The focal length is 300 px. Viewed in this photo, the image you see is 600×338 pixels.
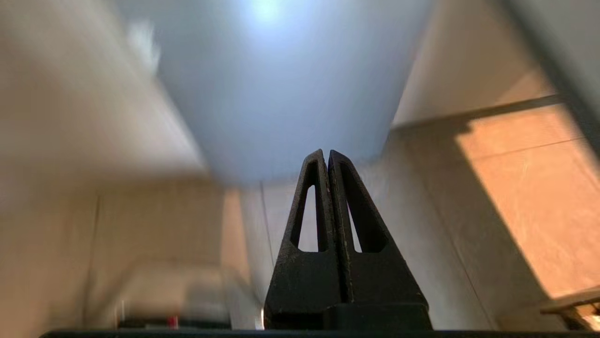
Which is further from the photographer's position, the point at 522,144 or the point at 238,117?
the point at 522,144

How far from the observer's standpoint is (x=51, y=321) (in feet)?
3.185

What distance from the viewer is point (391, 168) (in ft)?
3.879

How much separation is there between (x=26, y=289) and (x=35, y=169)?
0.421 metres

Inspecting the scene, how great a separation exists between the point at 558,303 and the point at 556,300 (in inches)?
0.49

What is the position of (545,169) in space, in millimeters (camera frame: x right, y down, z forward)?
(945, 5, 1163)

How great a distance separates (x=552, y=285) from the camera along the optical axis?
3.174ft

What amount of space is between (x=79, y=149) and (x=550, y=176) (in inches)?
64.37

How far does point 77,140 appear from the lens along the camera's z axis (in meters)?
0.875

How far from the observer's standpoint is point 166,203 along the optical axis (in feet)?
3.754

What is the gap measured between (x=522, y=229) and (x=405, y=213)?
40.7 cm

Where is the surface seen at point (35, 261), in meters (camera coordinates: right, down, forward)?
(-0.929, 0.326, 1.063)

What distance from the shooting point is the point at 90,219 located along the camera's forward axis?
44.23 inches

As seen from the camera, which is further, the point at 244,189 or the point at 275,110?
the point at 244,189

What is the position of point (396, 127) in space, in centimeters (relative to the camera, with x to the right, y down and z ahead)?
(37.1, -15.9, 117.5)

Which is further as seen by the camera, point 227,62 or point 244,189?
point 244,189

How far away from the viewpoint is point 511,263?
100.2 cm

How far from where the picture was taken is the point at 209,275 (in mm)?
1015

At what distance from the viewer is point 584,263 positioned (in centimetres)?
100.1

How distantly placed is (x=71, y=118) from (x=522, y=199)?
4.853 ft

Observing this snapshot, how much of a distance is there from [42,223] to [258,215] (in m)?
0.812
